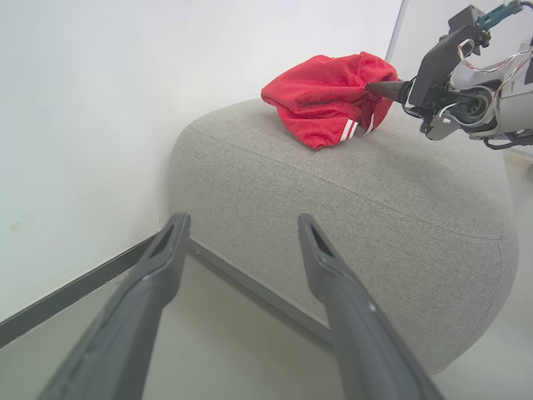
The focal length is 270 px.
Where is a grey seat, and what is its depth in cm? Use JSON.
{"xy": [404, 195], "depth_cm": 33.7}
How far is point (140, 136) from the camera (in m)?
0.512
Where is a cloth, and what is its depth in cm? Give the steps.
Position in the image: (320, 98)
Endpoints: (283, 124), (393, 67)
Span in the image = √((393 − 283)² + (124 − 67)²) = 124 px
Real span ≈ 18.2 cm
Depth = focal length × real span / span in the image = 270 × 18.2 / 124 = 39.6 cm
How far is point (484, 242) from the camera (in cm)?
30.1
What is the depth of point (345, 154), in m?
0.388
